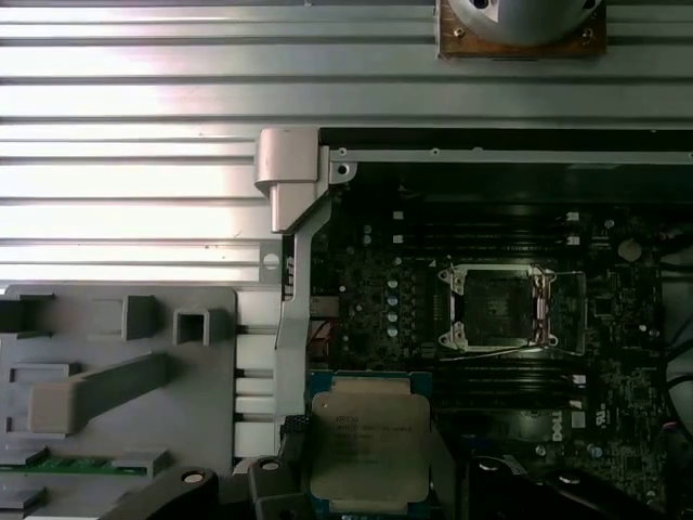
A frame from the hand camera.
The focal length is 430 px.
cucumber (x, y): Cucumber not found.
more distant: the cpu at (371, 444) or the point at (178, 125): The point at (178, 125).
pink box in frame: False.
